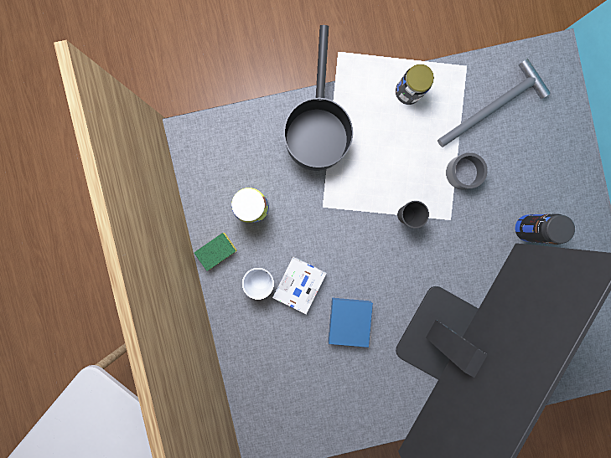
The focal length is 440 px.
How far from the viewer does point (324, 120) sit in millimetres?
1171

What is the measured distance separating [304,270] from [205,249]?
0.262m

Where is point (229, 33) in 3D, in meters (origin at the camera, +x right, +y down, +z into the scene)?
(-0.305, -0.785, 1.772)

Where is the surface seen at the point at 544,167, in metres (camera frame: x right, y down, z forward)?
(0.645, -0.167, 1.193)

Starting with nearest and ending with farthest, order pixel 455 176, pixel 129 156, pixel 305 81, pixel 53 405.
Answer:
pixel 129 156 → pixel 455 176 → pixel 53 405 → pixel 305 81

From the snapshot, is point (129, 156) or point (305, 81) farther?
point (305, 81)

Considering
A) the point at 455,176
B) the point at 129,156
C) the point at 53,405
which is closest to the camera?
the point at 129,156

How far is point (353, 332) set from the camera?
115.5 cm

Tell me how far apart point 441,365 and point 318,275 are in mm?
414

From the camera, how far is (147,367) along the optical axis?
706 mm

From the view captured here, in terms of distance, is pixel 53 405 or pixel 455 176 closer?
pixel 455 176

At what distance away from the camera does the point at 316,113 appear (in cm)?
117.0

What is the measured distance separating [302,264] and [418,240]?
1.052 ft

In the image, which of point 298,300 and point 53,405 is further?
point 53,405

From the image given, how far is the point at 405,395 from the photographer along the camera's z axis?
1196 millimetres

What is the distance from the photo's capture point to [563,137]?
1.193 meters

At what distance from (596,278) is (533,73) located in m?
0.658

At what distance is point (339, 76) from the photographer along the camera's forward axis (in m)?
1.174

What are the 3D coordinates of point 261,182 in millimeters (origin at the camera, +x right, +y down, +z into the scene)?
(-116, -125, 1177)

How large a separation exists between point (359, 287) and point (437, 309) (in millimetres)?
216

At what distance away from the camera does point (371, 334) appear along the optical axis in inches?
46.88

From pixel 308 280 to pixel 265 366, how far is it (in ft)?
0.859

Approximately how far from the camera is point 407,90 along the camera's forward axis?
3.554ft
